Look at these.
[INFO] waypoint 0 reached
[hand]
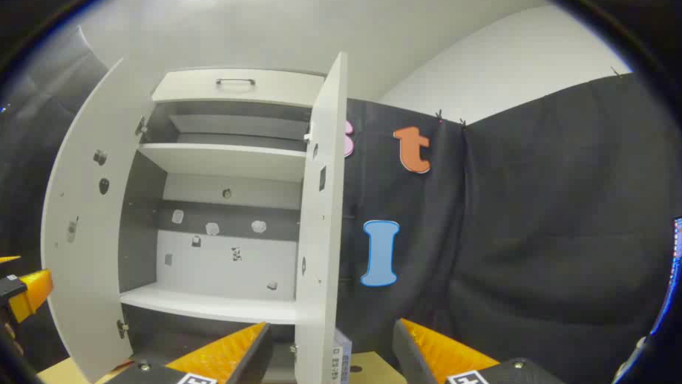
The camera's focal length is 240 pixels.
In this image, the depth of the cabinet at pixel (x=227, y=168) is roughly 27.5 inches.
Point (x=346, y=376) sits 18.2 inches from the camera.
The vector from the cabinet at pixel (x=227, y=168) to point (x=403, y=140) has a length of 32.7 inches.
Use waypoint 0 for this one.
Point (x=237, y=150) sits 22.7 inches from the camera.
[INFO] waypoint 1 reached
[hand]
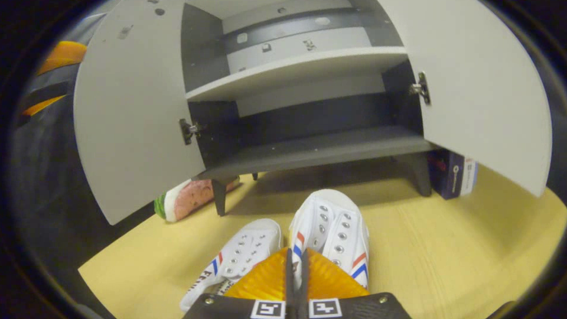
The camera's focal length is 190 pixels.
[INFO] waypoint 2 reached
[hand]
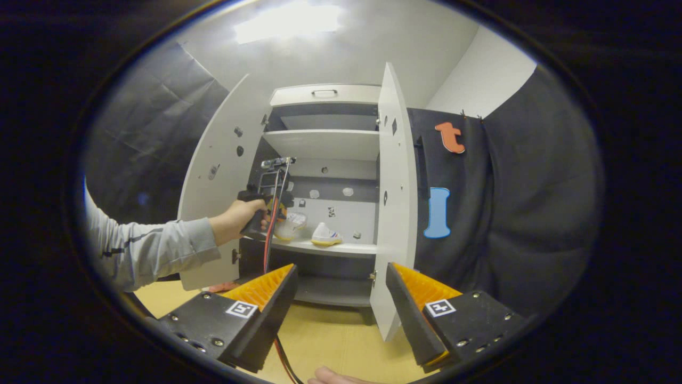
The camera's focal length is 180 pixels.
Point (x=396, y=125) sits 12.6 inches from the camera.
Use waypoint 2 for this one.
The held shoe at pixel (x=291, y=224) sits 19.5 inches from the camera.
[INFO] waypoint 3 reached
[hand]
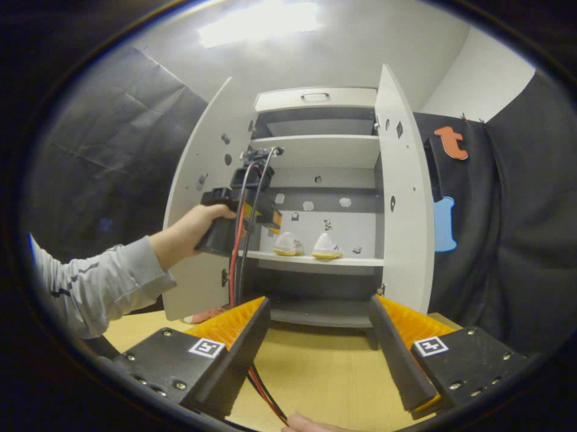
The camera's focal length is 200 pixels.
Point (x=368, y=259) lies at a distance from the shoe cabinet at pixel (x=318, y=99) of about 27.5 inches.
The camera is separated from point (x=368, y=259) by 19.7 inches.
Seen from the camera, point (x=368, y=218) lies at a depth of 30.0 inches.
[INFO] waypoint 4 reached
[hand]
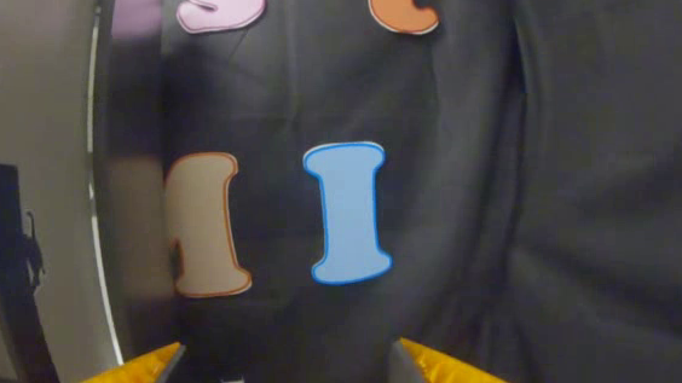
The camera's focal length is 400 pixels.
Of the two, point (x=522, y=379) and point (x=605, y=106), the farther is point (x=522, y=379).
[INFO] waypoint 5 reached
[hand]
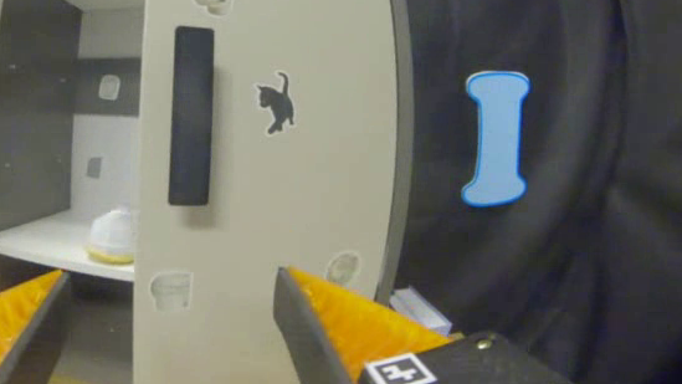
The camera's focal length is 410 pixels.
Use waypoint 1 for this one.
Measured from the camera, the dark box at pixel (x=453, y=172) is 9.9 inches away.
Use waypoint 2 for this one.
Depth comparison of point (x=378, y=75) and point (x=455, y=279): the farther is point (x=378, y=75).
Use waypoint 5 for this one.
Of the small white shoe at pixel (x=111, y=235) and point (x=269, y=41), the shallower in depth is point (x=269, y=41).
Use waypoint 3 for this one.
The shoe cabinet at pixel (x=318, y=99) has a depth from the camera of 24.9 inches.
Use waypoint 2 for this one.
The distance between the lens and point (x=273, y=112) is 26.2 inches.
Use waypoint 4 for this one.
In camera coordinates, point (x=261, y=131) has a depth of 28.9 inches.
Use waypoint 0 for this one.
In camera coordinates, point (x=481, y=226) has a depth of 38.1 inches.
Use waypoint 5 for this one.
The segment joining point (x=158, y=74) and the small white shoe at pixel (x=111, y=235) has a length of 9.2 inches.
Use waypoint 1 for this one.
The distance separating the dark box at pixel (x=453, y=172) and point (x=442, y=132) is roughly 4.4 inches.
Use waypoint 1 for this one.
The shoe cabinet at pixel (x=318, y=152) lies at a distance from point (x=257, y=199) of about 9.4 inches.
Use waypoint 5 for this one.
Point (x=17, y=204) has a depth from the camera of 18.0 inches.
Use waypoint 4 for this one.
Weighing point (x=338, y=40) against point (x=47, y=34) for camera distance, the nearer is point (x=47, y=34).
